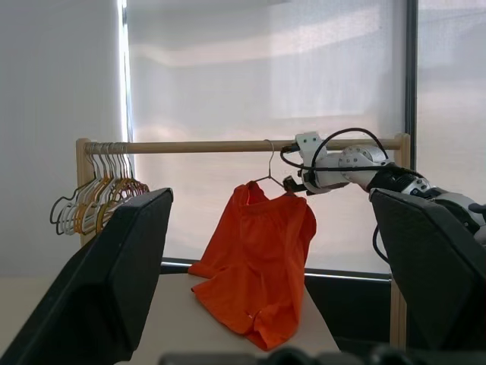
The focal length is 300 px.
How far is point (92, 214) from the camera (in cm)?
64.2
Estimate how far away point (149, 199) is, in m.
0.085
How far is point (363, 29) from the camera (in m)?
1.135
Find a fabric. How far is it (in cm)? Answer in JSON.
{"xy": [252, 262], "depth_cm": 63.6}
